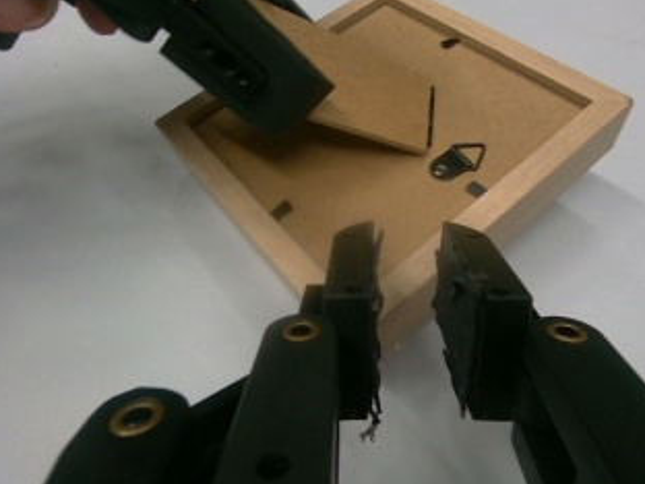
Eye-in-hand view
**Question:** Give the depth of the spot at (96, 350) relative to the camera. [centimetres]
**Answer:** Depth: 15.0 centimetres.

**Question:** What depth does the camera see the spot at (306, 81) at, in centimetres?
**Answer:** I'd say 11.6 centimetres.

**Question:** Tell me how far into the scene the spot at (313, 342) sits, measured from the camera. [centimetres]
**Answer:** That's 6.8 centimetres.

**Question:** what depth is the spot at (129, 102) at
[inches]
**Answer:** It's 9.3 inches away.

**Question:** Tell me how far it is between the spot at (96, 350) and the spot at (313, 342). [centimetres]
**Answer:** Best guess: 11.0 centimetres.

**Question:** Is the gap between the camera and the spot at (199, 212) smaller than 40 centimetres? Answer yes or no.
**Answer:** Yes

